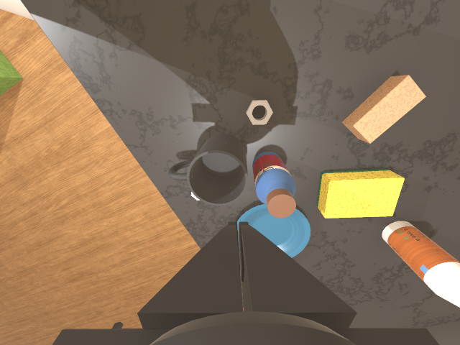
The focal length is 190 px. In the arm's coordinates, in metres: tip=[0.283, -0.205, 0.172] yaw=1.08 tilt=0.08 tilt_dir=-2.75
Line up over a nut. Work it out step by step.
Nut: pixel (267, 113)
Spot straight below the gripper: (239, 162)
Offset right in the image ≈ 0.038 m
Offset up in the image ≈ 0.046 m
Image right, in the arm's axes = (cos(yaw), sin(yaw)) = (cos(1.08), sin(1.08)) = (0.471, 0.882)
Image up, in the arm's axes = (-sin(yaw), cos(yaw)) = (-0.882, 0.471)
Move = offset right × image right + offset up × image up = 0.038 × (0.471, 0.882) + 0.046 × (-0.882, 0.471) = (-0.023, 0.055) m
New position = tip + move = (0.283, -0.205) + (-0.023, 0.055) = (0.260, -0.150) m
Distance to move = √((-0.023)² + 0.055²) = 0.060 m
Already lined up (within 0.02 m)? 0.060 ≥ 0.02, so no
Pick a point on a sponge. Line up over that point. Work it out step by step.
Sponge: pixel (359, 193)
Spot straight below the gripper: (239, 162)
Offset right in the image ≈ 0.182 m
Offset up in the image ≈ -0.064 m
Image right, in the arm's axes = (cos(yaw), sin(yaw)) = (cos(1.08), sin(1.08)) = (0.471, 0.882)
Image up, in the arm's axes = (-sin(yaw), cos(yaw)) = (-0.882, 0.471)
Move = offset right × image right + offset up × image up = 0.182 × (0.471, 0.882) + (-0.064) × (-0.882, 0.471) = (0.142, 0.130) m
New position = tip + move = (0.283, -0.205) + (0.142, 0.130) = (0.425, -0.075) m
Distance to move = √(0.142² + 0.130²) = 0.193 m
Already lined up (within 0.02 m)? 0.193 ≥ 0.02, so no
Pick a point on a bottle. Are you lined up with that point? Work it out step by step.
Bottle: pixel (274, 184)
Spot straight below the gripper: (239, 162)
Offset right in the image ≈ 0.041 m
Offset up in the image ≈ -0.021 m
Image right, in the arm's axes = (cos(yaw), sin(yaw)) = (cos(1.08), sin(1.08)) = (0.471, 0.882)
Image up, in the arm's axes = (-sin(yaw), cos(yaw)) = (-0.882, 0.471)
Move = offset right × image right + offset up × image up = 0.041 × (0.471, 0.882) + (-0.021) × (-0.882, 0.471) = (0.038, 0.026) m
New position = tip + move = (0.283, -0.205) + (0.038, 0.026) = (0.321, -0.179) m
Distance to move = √(0.038² + 0.026²) = 0.046 m
Lined up (within 0.02 m)? 0.046 ≥ 0.02, so no
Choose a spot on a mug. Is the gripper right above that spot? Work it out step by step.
Mug: pixel (215, 171)
Spot straight below the gripper: (239, 162)
Offset right in the image ≈ -0.038 m
Offset up in the image ≈ -0.048 m
Image right, in the arm's axes = (cos(yaw), sin(yaw)) = (cos(1.08), sin(1.08)) = (0.471, 0.882)
Image up, in the arm's axes = (-sin(yaw), cos(yaw)) = (-0.882, 0.471)
Move = offset right × image right + offset up × image up = -0.038 × (0.471, 0.882) + (-0.048) × (-0.882, 0.471) = (0.024, -0.056) m
New position = tip + move = (0.283, -0.205) + (0.024, -0.056) = (0.307, -0.261) m
Distance to move = √(0.024² + (-0.056)²) = 0.061 m
Lined up (within 0.02 m)? 0.061 ≥ 0.02, so no
